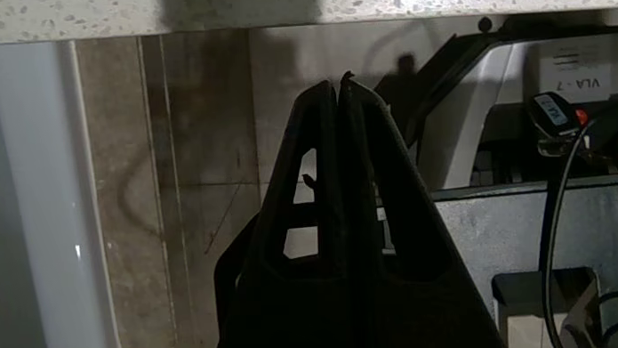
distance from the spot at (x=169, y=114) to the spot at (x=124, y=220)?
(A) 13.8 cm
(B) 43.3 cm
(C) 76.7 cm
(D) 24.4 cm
(A) 13.8 cm
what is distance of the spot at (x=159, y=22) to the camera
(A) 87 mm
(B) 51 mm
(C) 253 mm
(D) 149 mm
(C) 253 mm
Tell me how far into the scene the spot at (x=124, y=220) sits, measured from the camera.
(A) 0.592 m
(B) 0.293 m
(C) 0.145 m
(A) 0.592 m
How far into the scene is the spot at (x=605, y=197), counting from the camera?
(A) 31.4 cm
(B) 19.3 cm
(A) 31.4 cm
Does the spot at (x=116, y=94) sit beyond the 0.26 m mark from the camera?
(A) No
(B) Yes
(B) Yes
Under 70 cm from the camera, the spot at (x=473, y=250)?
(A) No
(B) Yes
(B) Yes
